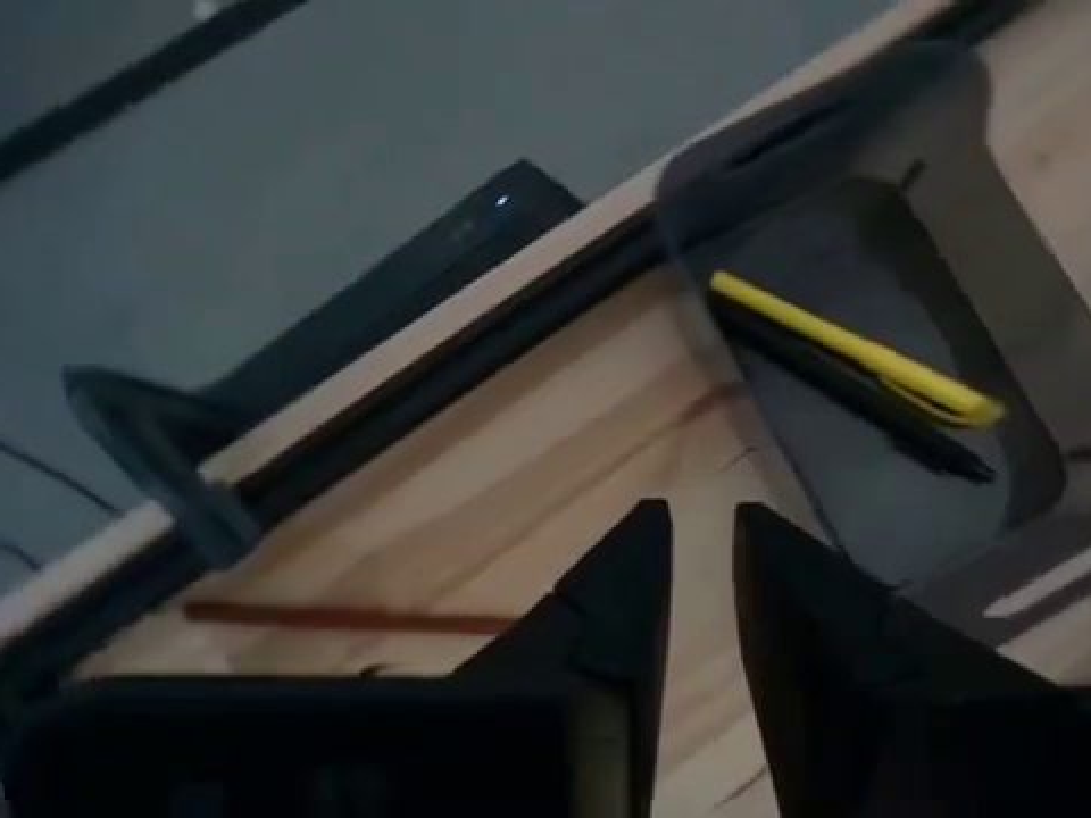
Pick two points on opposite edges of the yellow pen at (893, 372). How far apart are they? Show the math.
Actual size ~ 13.5 cm
Endpoints: (712, 282), (992, 422)
Size in pixels = sqrt((992 - 712)**2 + (422 - 282)**2) = 313 px
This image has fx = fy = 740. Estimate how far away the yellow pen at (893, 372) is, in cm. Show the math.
Depth = focal length * actual size / size in pixels = 740 * 13.5 / 313 = 31.9 cm
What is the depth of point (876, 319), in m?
0.332
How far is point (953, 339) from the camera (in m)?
0.331
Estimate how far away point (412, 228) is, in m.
1.222
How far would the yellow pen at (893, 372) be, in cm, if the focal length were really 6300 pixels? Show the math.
Depth = focal length * actual size / size in pixels = 6300 * 13.5 / 313 = 271.7 cm
